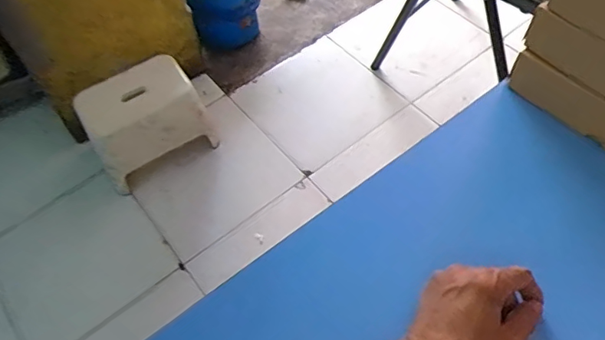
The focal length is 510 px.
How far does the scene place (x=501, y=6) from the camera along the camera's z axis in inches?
47.71

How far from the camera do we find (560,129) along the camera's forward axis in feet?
1.848

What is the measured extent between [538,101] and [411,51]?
1126 mm

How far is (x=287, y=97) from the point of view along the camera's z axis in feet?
5.499

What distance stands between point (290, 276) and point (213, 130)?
1.017 metres

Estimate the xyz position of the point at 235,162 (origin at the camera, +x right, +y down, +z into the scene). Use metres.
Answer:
(-0.196, -0.023, 1.513)

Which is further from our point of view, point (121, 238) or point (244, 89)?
point (244, 89)

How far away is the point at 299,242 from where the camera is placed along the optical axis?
0.523 metres

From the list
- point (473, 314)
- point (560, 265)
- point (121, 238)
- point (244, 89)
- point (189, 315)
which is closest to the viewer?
point (473, 314)

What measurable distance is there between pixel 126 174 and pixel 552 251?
1167 mm

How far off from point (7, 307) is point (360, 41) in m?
1.301

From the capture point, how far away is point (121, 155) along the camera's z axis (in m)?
1.387

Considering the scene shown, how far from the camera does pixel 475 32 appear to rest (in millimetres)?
1689

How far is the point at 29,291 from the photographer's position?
4.226ft

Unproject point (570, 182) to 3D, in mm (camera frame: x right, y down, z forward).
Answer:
(285, 13, 548)

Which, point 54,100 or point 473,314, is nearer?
point 473,314

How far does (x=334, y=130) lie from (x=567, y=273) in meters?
1.200

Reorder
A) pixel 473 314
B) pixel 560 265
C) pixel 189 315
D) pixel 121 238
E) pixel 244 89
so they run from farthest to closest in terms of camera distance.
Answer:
pixel 244 89 → pixel 121 238 → pixel 560 265 → pixel 189 315 → pixel 473 314

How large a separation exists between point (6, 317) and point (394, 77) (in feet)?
4.210

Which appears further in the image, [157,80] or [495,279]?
[157,80]

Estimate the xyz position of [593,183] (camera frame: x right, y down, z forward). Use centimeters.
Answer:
(30.8, 1.4, 54.4)

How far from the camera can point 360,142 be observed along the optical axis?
58.65 inches

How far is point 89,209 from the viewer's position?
1.415 meters
